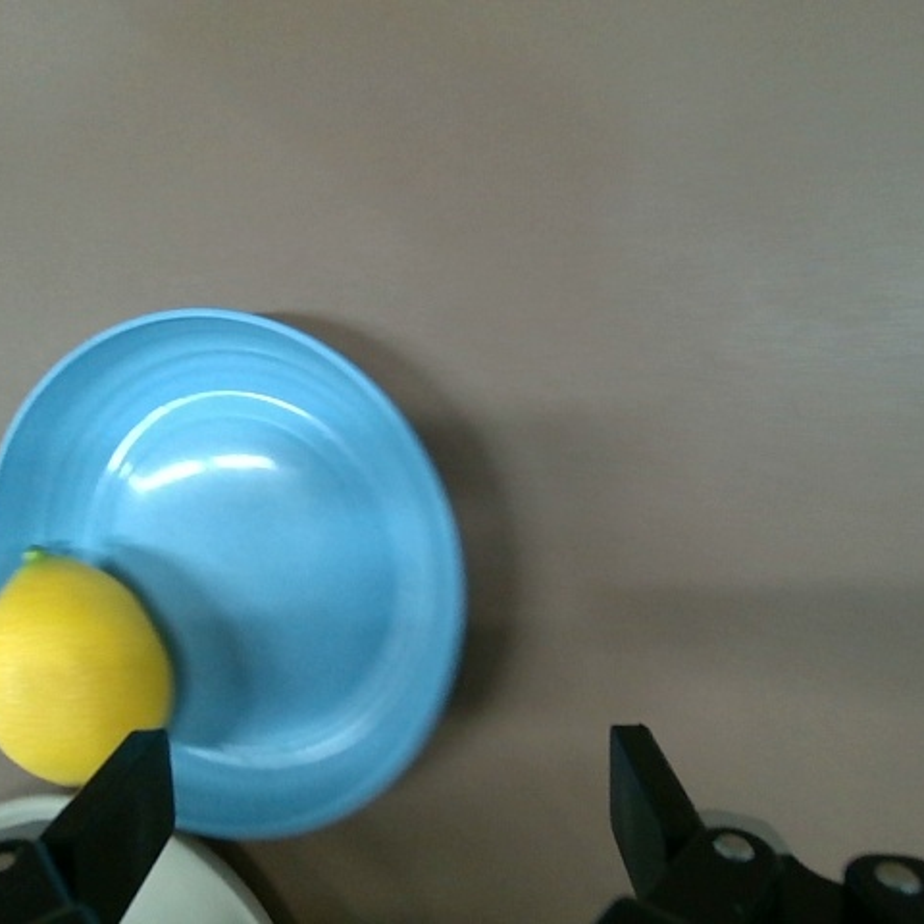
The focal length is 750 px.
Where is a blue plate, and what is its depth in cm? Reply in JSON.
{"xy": [203, 453], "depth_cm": 28.1}
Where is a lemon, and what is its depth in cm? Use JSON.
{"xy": [66, 659], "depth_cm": 25.9}
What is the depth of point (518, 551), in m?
0.263
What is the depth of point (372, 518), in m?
0.262
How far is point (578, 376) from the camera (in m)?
0.251
